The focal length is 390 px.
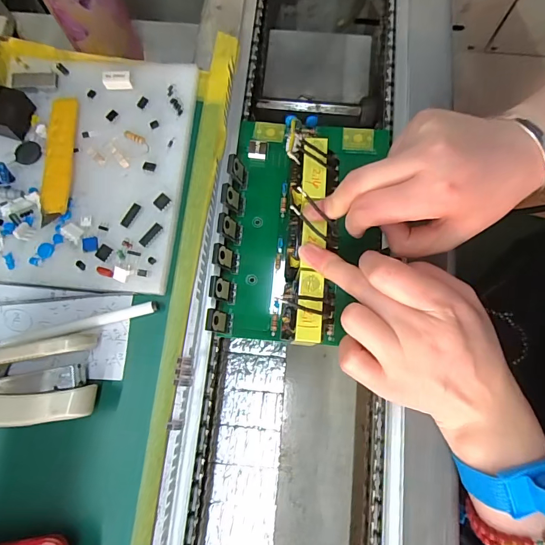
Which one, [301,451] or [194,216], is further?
[301,451]

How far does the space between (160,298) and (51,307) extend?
8.1 centimetres

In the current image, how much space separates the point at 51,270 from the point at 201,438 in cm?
16.0

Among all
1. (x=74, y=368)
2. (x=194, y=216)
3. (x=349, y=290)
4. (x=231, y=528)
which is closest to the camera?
(x=349, y=290)

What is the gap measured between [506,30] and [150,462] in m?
0.696

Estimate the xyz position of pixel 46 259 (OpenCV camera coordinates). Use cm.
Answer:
(-16.3, -1.0, 27.9)

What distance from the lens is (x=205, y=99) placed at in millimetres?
315

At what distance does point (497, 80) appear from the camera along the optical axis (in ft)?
2.090

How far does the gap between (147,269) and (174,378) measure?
7.7 centimetres

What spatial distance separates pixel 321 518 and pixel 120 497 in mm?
189

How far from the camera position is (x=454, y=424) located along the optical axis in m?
0.225

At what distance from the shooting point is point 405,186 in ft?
0.672

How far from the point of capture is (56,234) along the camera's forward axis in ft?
0.927

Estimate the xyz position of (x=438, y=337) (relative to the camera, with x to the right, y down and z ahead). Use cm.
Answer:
(8.6, 3.3, 20.1)

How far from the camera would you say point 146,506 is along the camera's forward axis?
0.799 feet

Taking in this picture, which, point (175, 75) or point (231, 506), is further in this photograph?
point (231, 506)

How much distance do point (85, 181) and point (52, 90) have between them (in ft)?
0.282

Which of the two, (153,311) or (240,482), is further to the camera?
(240,482)

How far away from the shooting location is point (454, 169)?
0.644 ft

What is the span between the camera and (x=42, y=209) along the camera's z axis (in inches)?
11.10

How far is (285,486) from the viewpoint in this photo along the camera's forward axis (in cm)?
35.3

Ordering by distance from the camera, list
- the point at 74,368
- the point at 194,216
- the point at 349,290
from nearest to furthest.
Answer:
1. the point at 349,290
2. the point at 74,368
3. the point at 194,216

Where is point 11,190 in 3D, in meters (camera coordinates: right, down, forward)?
(-0.194, -0.061, 0.289)
